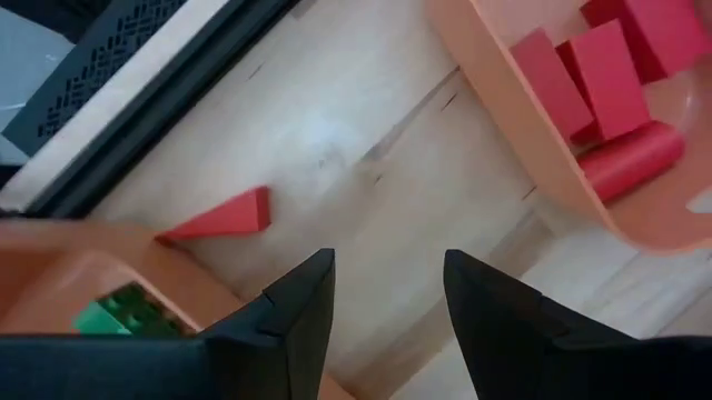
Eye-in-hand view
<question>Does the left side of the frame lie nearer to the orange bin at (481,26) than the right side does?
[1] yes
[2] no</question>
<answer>2</answer>
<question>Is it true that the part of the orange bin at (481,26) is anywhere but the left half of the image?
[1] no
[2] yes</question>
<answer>2</answer>
